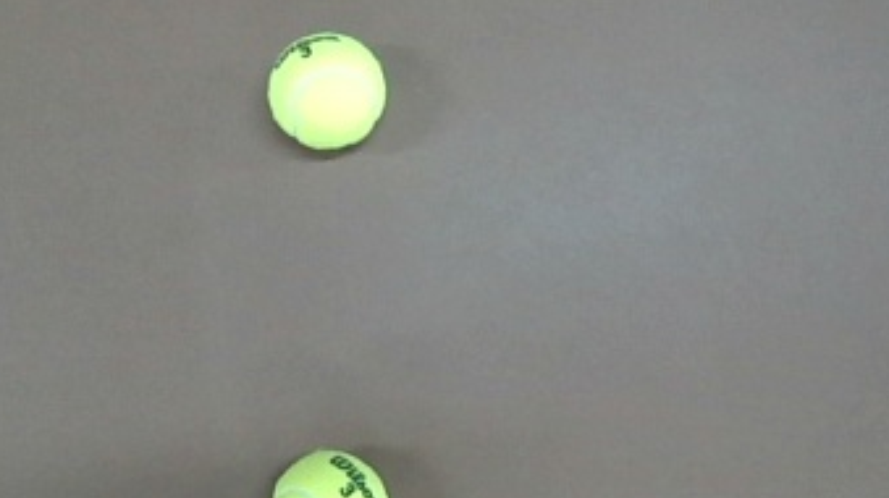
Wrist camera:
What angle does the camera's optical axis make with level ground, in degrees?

approximately 88 degrees

